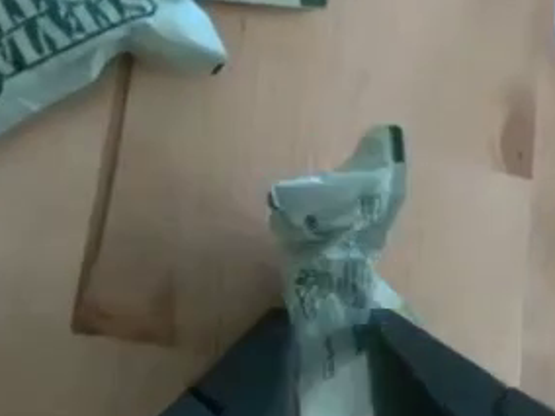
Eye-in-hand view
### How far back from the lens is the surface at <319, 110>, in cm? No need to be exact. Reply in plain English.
12 centimetres from the camera.

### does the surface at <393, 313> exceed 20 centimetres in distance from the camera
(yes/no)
No.

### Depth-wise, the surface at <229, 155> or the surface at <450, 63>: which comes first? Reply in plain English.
That's the surface at <229, 155>.

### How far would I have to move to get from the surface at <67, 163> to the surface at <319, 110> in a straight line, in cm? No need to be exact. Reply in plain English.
Somewhere around 5 centimetres.

